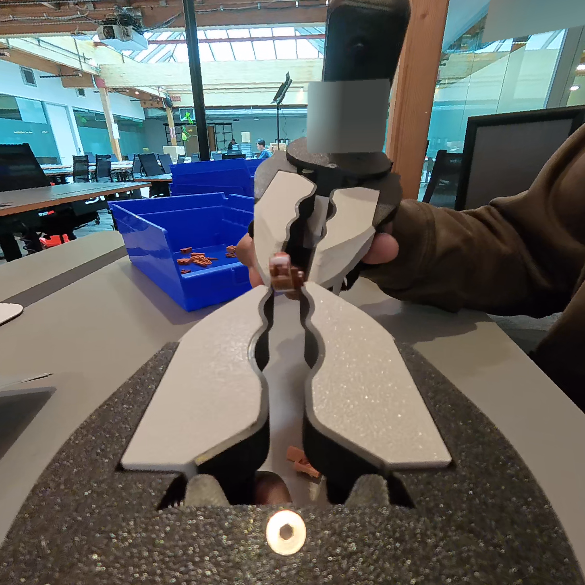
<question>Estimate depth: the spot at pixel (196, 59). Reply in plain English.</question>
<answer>Looks like 1472 mm.</answer>
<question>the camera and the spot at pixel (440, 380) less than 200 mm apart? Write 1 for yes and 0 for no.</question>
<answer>1</answer>
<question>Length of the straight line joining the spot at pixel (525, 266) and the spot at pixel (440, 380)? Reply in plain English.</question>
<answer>They're about 347 mm apart.</answer>
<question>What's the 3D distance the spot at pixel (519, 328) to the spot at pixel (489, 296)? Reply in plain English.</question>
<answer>roughly 70 mm</answer>
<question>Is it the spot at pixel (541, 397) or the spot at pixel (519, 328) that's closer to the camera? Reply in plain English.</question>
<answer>It looks like the spot at pixel (541, 397) is nearer.</answer>
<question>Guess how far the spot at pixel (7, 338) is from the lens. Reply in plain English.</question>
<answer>About 336 mm.</answer>
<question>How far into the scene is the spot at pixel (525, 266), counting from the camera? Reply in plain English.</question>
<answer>Looks like 351 mm.</answer>
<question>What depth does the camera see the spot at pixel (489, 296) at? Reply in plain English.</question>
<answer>Estimated at 357 mm.</answer>
